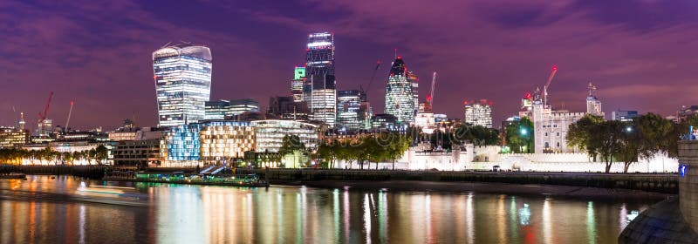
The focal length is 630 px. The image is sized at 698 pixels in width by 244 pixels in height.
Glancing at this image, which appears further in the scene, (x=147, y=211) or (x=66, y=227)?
(x=147, y=211)

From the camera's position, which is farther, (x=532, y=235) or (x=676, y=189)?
(x=676, y=189)

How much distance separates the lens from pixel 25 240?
46.8 meters

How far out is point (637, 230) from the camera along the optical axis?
1314 inches

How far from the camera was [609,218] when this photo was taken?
56156 mm

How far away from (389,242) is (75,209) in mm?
41563

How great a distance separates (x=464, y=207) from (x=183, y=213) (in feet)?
97.2

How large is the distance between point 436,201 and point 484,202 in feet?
18.8

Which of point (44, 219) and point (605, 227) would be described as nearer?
point (605, 227)

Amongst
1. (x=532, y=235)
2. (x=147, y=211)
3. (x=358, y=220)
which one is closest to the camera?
(x=532, y=235)

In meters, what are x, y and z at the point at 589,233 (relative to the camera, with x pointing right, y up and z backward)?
(18.31, -8.48, -48.03)

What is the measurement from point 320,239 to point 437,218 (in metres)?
15.2

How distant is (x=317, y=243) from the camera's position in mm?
45156

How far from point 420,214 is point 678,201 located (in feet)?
103

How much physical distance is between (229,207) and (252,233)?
22.3 meters

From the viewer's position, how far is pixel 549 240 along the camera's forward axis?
4553 centimetres

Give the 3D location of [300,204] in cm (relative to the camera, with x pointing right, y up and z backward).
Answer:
(-571, -973, -7438)

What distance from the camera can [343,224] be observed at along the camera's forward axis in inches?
2167

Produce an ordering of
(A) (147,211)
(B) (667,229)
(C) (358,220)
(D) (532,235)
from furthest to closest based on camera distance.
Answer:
(A) (147,211) > (C) (358,220) > (D) (532,235) > (B) (667,229)

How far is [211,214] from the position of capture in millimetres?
64375

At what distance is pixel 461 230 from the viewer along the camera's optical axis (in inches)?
1993

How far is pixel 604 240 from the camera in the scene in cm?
4438

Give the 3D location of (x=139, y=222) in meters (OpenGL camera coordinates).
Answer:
(-19.34, -9.29, -58.09)
